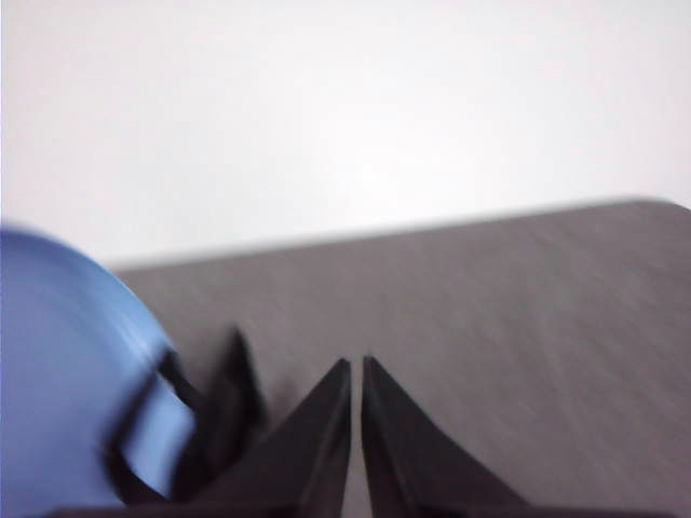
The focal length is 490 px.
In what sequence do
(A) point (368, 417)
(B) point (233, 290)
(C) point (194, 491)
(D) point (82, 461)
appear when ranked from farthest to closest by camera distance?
(B) point (233, 290) → (D) point (82, 461) → (C) point (194, 491) → (A) point (368, 417)

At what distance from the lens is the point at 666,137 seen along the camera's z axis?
0.68m

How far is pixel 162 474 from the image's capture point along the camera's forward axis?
0.981ft

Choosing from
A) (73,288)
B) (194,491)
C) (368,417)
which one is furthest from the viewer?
(73,288)

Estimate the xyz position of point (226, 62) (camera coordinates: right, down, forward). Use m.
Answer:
(-0.169, -0.259, 0.646)

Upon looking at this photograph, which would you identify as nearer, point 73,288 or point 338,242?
point 73,288

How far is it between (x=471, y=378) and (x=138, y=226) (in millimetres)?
573

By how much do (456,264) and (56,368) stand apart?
0.41 metres

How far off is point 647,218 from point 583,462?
1.492ft

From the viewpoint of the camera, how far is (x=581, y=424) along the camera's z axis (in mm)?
321

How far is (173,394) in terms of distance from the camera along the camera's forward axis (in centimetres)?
35.6

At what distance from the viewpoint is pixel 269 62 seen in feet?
2.12

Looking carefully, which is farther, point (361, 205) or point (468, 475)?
point (361, 205)

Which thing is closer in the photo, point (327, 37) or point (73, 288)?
point (73, 288)

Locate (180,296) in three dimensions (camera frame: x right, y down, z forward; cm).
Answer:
(-21.3, 4.8, 60.0)

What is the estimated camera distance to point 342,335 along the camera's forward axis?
46.5 centimetres

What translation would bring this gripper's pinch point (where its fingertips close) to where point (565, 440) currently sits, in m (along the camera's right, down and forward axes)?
(0.133, 0.087, 0.187)

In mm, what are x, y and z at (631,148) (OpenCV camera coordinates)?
(390, -154, 689)

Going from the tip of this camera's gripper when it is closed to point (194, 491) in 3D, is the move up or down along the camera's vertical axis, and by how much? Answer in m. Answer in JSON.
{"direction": "down", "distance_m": 0.096}

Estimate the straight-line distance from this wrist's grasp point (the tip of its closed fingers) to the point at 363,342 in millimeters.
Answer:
329

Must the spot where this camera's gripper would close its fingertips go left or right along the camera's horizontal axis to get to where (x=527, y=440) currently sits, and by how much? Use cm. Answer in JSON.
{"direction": "right", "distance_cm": 11.0}

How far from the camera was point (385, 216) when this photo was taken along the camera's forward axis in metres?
0.73

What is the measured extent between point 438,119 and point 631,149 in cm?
27.5

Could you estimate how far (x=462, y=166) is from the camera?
70.3 centimetres

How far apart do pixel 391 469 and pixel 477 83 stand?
26.01 inches

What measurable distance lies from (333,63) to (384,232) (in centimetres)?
24.3

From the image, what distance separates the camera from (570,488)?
0.28m
